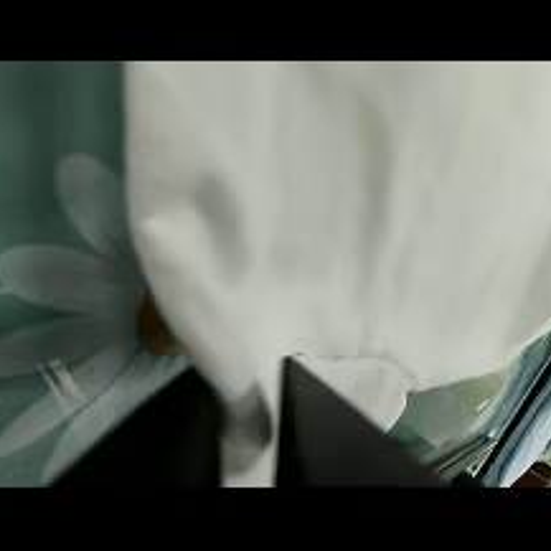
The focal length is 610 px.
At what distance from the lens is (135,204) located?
0.449 ft

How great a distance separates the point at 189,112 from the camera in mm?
134

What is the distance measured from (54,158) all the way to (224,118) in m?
0.043

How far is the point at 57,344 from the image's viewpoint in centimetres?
14.1

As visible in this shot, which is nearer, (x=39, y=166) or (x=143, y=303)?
(x=39, y=166)

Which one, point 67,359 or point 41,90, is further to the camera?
point 67,359

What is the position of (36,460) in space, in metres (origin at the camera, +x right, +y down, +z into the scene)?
(-0.062, 0.048, 0.156)

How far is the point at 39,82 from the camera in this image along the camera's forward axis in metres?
0.107

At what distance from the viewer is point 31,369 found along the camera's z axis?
0.139 metres

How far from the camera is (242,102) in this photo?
147 mm

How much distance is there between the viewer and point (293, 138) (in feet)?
0.551

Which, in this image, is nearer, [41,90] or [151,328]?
[41,90]

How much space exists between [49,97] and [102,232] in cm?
3.4

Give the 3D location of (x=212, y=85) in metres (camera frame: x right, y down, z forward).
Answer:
(-0.014, -0.043, 0.137)

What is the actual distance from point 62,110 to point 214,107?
3.8cm

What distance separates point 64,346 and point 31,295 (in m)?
0.019

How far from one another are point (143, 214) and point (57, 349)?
0.038m

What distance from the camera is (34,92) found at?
0.107 m

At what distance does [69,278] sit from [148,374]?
4.9cm

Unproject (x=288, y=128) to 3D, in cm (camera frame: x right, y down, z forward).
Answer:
(0.3, -4.0, 16.4)

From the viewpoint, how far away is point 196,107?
0.135m
